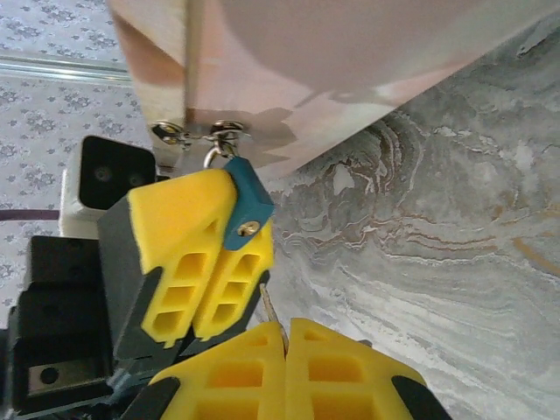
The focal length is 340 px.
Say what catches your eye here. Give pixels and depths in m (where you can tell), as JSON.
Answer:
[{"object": "thin key", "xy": [269, 307]}, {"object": "padlock", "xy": [243, 203], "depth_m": 0.115}]

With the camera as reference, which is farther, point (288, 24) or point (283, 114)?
point (283, 114)

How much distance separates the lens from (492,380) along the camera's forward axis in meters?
0.121

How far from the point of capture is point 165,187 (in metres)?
0.120

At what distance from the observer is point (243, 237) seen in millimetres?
121

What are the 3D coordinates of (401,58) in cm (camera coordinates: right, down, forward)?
(2.9, -3.7, 8.3)

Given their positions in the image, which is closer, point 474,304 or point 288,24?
point 288,24

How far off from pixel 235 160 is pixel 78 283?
3.43 inches

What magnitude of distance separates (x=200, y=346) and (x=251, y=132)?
9.1cm

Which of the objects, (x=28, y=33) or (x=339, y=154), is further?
(x=28, y=33)

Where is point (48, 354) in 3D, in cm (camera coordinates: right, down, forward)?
(-8.8, 5.5, 12.8)

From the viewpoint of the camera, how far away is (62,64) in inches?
27.79

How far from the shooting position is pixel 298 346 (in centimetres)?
7.5

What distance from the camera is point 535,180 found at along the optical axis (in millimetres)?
105

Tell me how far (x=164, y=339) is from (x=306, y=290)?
14.3 centimetres

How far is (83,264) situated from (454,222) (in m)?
0.157

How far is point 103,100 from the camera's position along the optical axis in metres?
0.748

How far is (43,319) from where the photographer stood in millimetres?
129
